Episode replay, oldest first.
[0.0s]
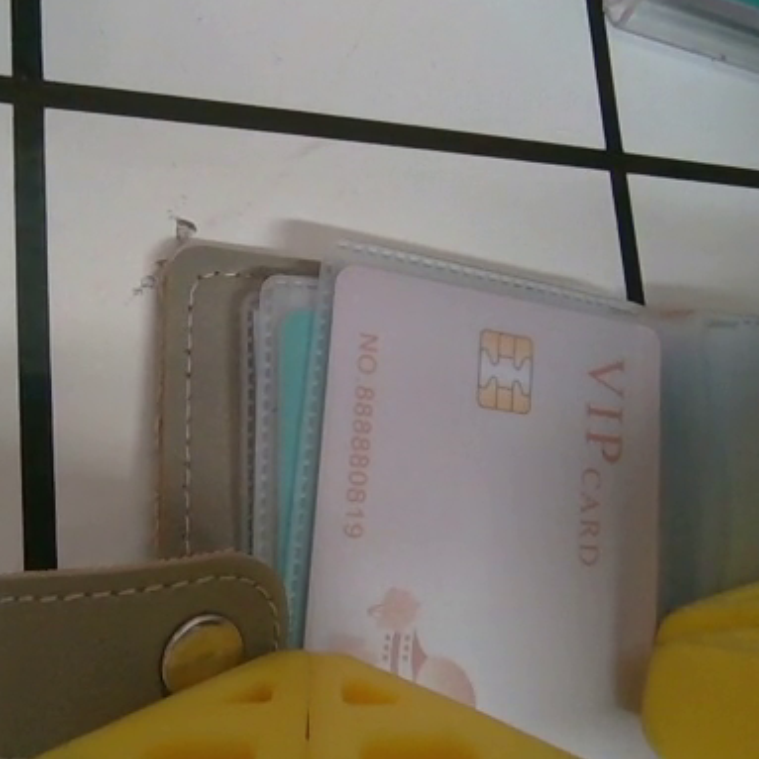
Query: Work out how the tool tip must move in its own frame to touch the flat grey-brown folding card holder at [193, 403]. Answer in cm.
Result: left by 1.5 / up by 2.7 / forward by 2.4
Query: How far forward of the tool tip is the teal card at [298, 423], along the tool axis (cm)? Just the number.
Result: 2.1
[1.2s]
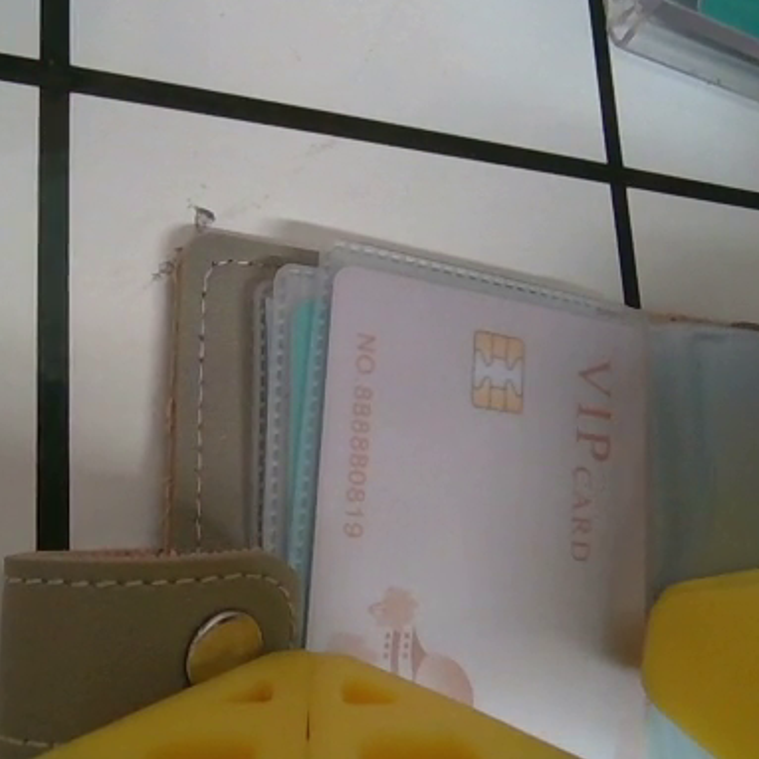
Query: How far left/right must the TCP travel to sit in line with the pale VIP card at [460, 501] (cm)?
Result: right by 2.1
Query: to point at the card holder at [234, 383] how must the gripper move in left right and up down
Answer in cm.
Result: left by 1.0 / up by 2.8
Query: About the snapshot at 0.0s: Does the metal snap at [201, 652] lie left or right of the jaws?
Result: left
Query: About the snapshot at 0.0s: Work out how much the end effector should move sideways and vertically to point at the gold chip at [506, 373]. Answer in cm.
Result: right by 2.7 / up by 2.8
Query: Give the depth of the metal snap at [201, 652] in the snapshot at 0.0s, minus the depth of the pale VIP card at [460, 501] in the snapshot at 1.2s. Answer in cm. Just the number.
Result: -2.1
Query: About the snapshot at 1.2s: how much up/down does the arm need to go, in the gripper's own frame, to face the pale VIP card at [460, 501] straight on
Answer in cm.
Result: up by 1.3
